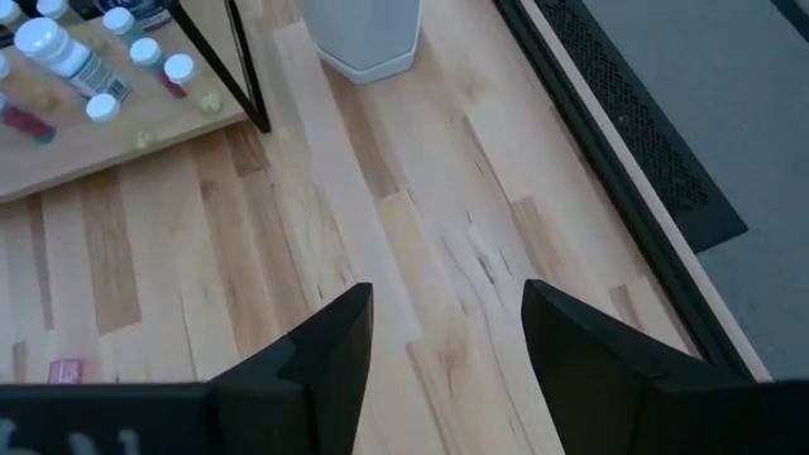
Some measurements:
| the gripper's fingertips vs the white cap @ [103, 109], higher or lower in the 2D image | lower |
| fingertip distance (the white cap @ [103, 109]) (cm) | 40 |
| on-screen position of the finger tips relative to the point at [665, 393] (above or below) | above |
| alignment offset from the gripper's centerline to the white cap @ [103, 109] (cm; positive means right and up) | (-29, 3) |
